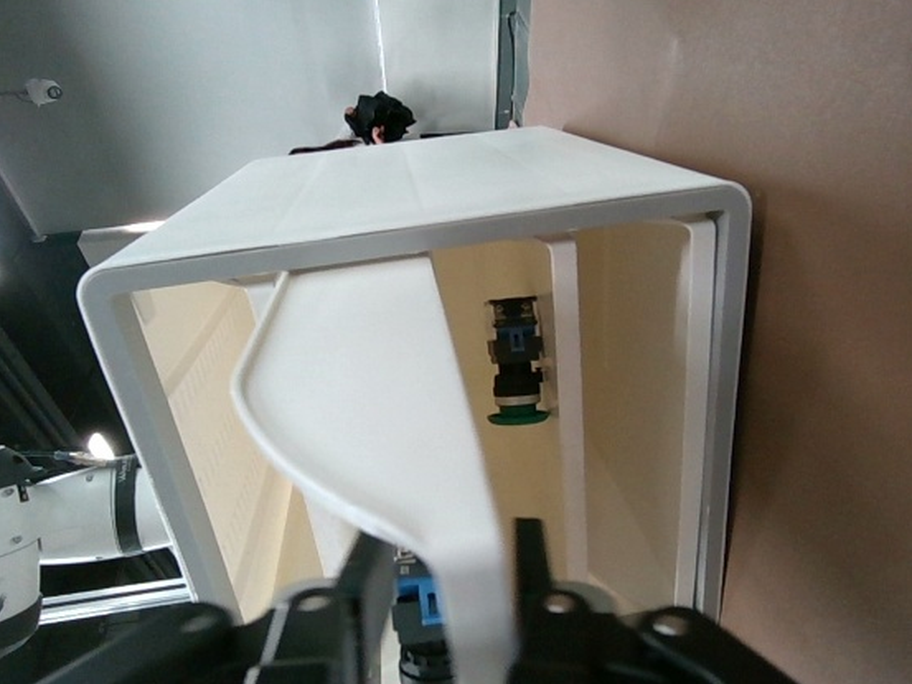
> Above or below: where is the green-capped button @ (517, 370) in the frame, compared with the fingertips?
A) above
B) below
A)
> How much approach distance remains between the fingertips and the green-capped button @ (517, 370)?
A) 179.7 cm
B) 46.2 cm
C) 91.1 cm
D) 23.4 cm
D)
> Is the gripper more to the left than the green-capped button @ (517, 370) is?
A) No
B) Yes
B)
